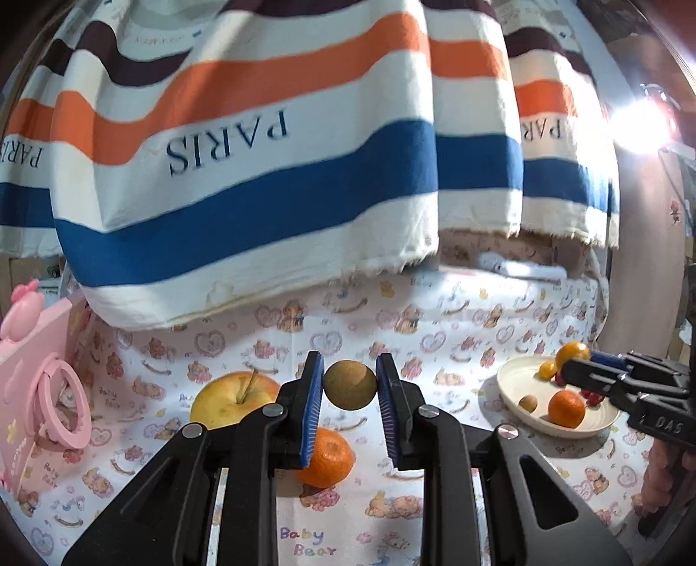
I'd like the distance from the camera to point <249, 102>.
A) 311 mm
B) 200 mm

B

which one is more distant point <413, 166> or point <135, 362>
A) point <135, 362>
B) point <413, 166>

A

How long would a straight line from point <358, 180> to point <514, 227> be?
A) 89 mm
B) 345 mm
C) 175 mm
D) 680 mm

C

What depth would a depth sensor at the camera report for point <358, 180>?
A) 51 mm
B) 104 mm
C) 210 mm
D) 25 mm

C

Now find how far point <450, 135> is from point <135, 362>.
A) 449 mm
B) 102 mm
C) 48 mm
D) 214 mm

A

